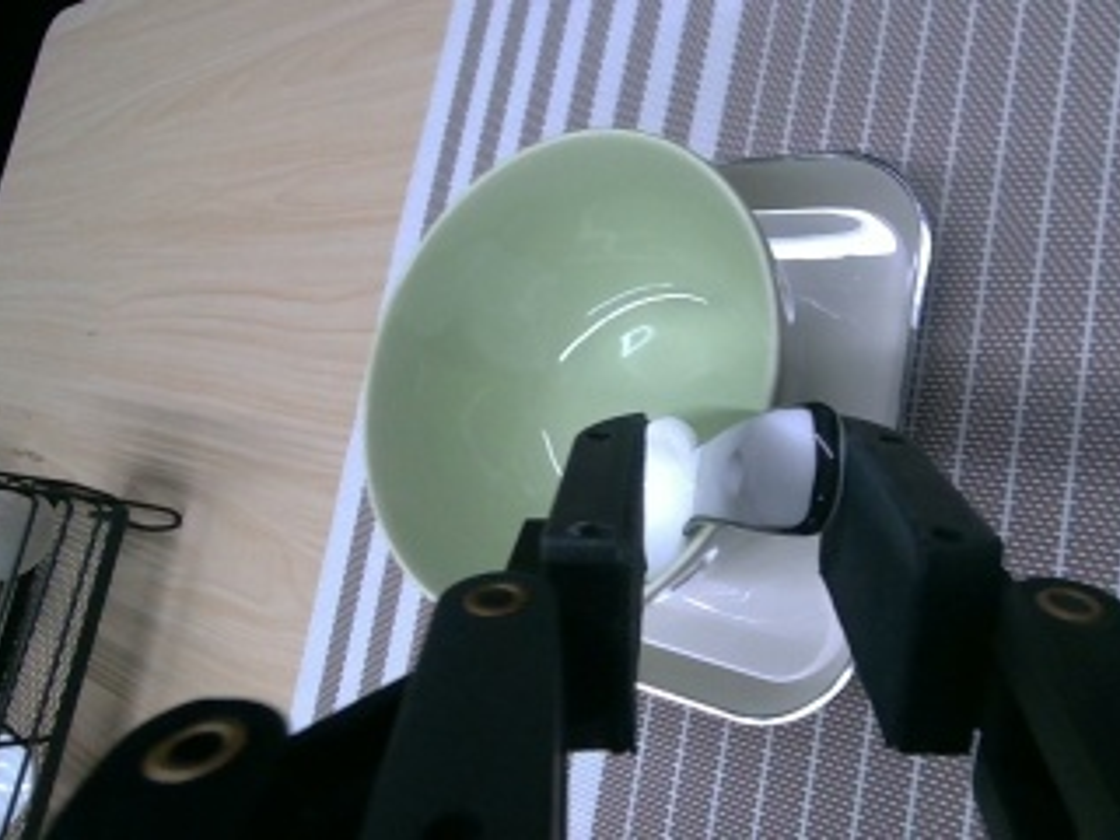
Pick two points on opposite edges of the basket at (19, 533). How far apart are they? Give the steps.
Physical size ≈ 13.7 cm
Opposite edges: (50, 481), (50, 789)
Apparent size = 789 − 481 = 308 px
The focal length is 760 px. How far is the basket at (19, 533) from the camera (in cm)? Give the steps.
Distance = focal length × physical size ÷ apparent size = 760 × 13.7 ÷ 308 = 33.8 cm
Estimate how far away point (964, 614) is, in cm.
7.3
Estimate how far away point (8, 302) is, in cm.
54.4
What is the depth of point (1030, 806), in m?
0.06
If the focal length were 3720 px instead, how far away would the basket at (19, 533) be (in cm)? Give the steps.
Distance = focal length × physical size ÷ apparent size = 3720 × 13.7 ÷ 308 = 165.5 cm
